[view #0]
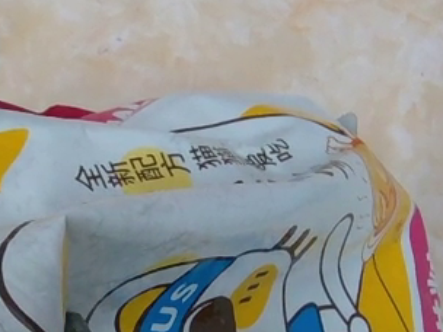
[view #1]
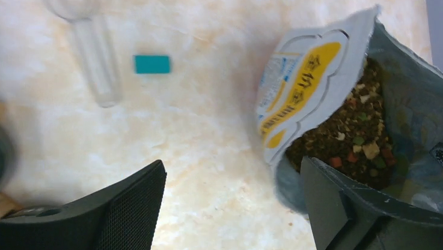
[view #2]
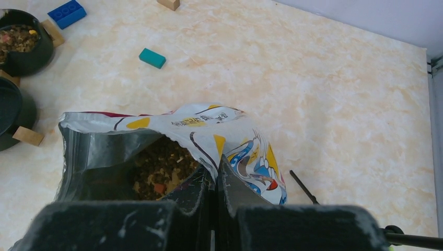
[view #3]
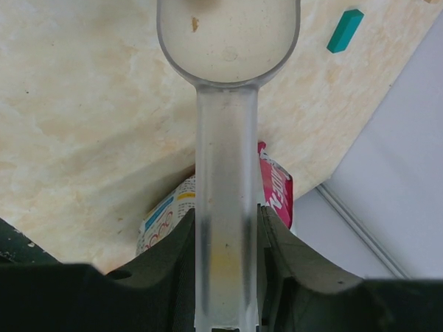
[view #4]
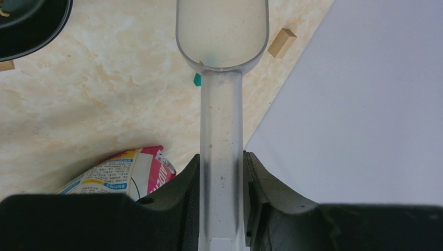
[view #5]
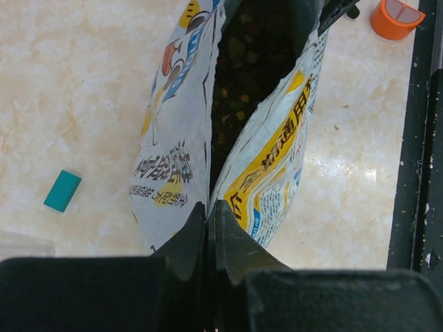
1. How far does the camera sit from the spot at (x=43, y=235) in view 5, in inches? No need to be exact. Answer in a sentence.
From where the picture was taken, the spot at (x=43, y=235) in view 5 is about 15 inches away.
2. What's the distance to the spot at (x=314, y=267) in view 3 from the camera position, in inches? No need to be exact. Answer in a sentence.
The spot at (x=314, y=267) in view 3 is at a depth of 3 inches.
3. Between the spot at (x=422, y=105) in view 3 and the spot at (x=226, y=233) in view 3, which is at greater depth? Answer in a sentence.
Of the pair the spot at (x=422, y=105) in view 3 and the spot at (x=226, y=233) in view 3, the one farther out is the spot at (x=422, y=105) in view 3.
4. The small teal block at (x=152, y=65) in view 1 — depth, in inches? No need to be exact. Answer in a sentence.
The small teal block at (x=152, y=65) in view 1 lies at roughly 15 inches from the camera.
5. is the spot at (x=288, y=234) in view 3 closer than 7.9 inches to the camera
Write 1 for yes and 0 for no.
1
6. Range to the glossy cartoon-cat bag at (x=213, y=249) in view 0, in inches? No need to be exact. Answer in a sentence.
The glossy cartoon-cat bag at (x=213, y=249) in view 0 is at a depth of 7 inches.
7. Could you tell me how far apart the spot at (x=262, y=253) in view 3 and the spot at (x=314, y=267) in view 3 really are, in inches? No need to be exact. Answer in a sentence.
Going straight from the spot at (x=262, y=253) in view 3 to the spot at (x=314, y=267) in view 3 covers 1 inch.
